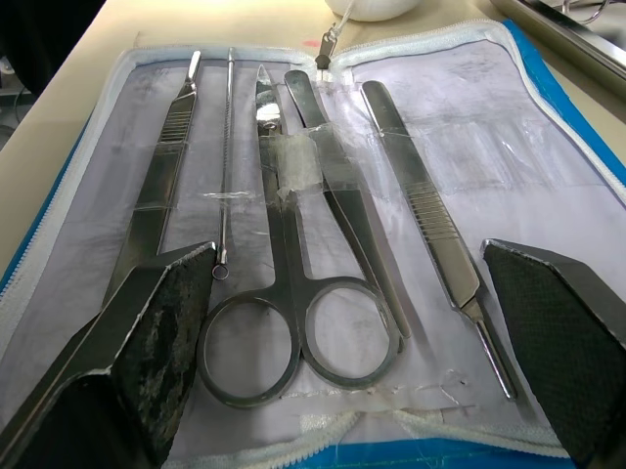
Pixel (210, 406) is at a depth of 8.0 cm.
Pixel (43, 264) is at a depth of 9.7 cm.
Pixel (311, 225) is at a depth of 10.8 cm.
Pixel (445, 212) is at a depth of 10.9 cm.
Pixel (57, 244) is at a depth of 10.1 cm.
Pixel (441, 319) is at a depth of 9.0 cm.
